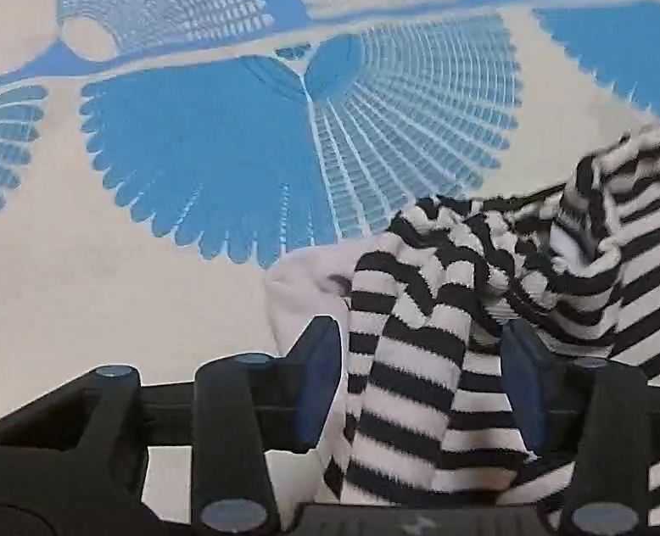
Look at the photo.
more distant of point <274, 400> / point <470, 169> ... point <470, 169>
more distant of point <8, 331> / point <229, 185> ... point <229, 185>
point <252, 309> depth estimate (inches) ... 10.8
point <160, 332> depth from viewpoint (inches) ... 10.6
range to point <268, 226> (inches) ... 11.6
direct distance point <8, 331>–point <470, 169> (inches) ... 9.5
